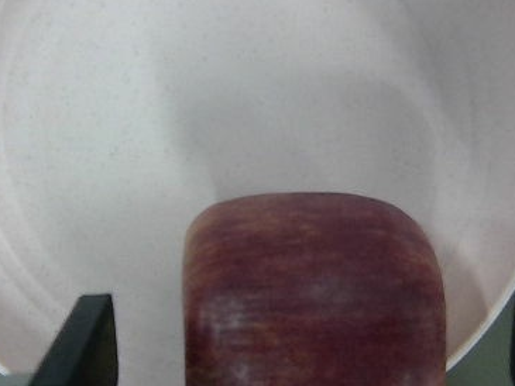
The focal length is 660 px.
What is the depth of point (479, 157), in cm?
20.6
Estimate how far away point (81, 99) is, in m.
0.212
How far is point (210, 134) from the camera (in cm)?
21.4
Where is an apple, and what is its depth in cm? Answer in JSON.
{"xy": [315, 299], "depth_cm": 15.0}
